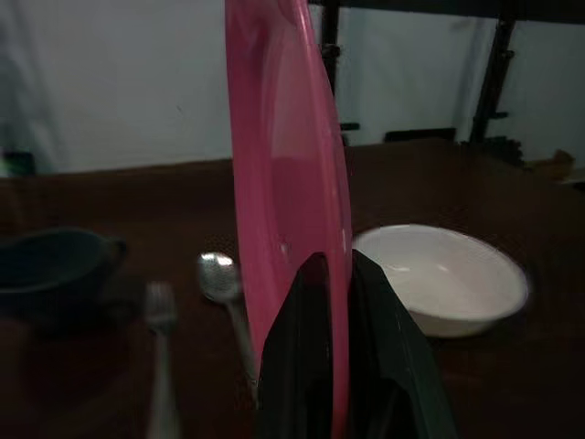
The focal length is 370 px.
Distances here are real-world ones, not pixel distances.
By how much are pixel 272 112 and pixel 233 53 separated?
0.132 ft

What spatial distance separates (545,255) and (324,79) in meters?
0.475

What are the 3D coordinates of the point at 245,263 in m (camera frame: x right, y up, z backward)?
(-0.026, -0.028, -0.208)

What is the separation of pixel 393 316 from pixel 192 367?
25.6cm

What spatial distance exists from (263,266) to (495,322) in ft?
0.722

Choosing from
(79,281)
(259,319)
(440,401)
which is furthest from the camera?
(79,281)

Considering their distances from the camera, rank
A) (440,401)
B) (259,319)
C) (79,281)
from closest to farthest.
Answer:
(440,401) → (259,319) → (79,281)

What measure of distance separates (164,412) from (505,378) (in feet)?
0.823

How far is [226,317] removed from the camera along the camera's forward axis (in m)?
0.338

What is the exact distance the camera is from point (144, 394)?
0.868 feet

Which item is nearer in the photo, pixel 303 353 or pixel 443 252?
pixel 303 353

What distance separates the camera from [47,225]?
0.492m

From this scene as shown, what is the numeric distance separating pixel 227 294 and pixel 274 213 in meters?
0.193

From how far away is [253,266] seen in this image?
20.3cm

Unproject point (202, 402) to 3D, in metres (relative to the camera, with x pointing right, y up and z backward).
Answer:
(-0.063, -0.132, -0.260)

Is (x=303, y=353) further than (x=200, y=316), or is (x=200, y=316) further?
(x=200, y=316)

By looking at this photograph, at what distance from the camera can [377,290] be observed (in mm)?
78

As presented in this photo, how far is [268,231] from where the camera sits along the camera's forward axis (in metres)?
0.195

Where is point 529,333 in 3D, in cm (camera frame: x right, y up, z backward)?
(20.7, -10.4, -32.5)

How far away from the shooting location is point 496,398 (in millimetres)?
268

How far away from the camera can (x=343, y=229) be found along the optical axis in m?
0.075

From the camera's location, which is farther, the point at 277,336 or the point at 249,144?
the point at 249,144

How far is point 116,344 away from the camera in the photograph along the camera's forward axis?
1.008ft
